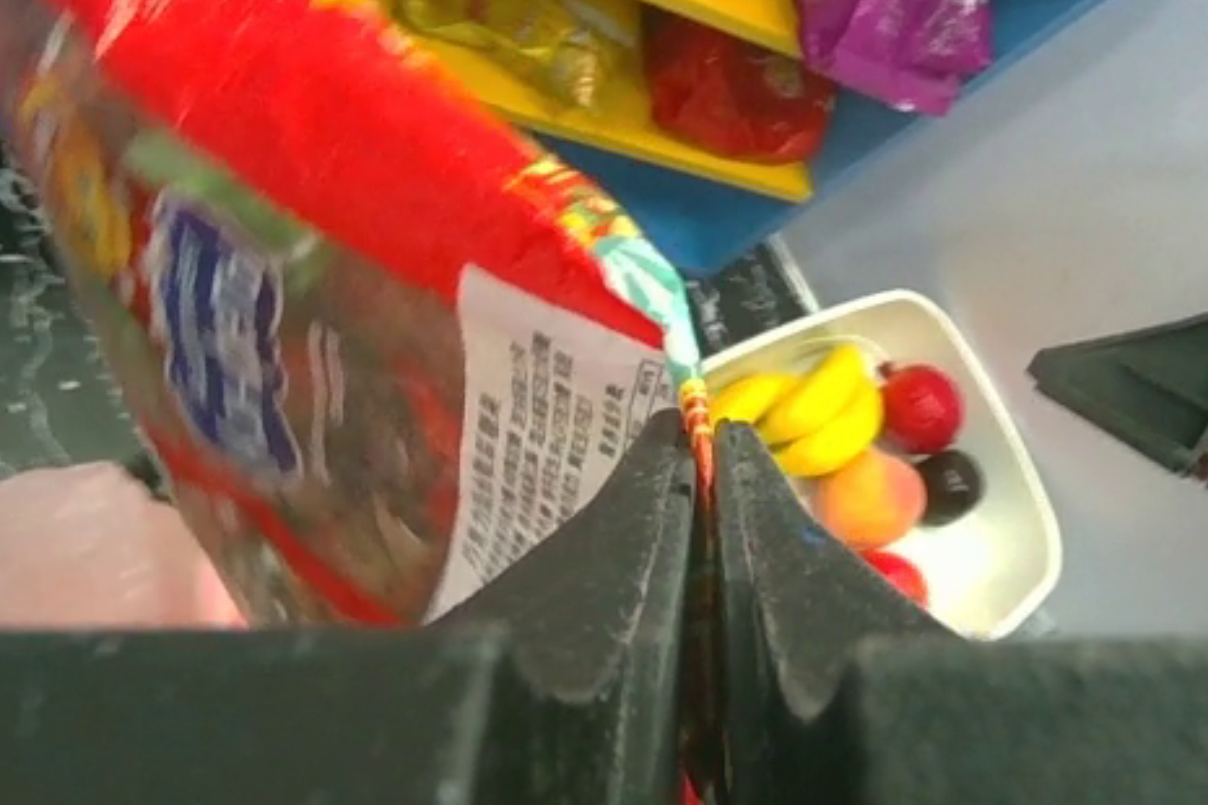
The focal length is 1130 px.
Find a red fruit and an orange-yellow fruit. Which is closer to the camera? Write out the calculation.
Red fruit: pixel (920, 393), depth ≈ 93.7 cm
Orange-yellow fruit: pixel (874, 489), depth ≈ 84.9 cm
Comparison: 84.9 < 93.7
Closer to the camera: orange-yellow fruit
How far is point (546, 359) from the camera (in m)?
0.141
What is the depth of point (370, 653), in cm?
3.3
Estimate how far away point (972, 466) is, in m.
0.947
